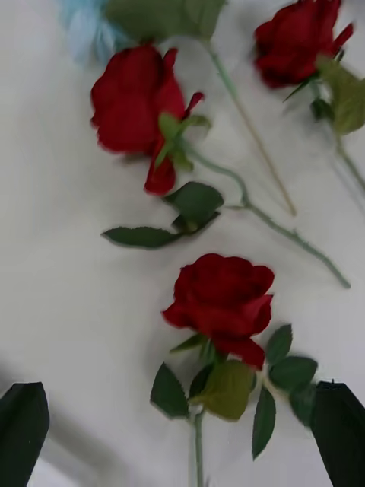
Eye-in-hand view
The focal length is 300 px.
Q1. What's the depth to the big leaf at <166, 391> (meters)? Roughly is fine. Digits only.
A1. 0.25

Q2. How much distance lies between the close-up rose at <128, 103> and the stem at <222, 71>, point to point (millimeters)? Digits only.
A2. 134

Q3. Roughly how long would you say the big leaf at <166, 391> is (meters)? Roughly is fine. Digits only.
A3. 0.04

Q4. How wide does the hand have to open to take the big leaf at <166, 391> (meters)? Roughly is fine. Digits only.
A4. 0.03

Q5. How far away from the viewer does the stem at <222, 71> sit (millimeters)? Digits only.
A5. 282

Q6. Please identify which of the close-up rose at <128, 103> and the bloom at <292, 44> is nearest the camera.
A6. close-up rose

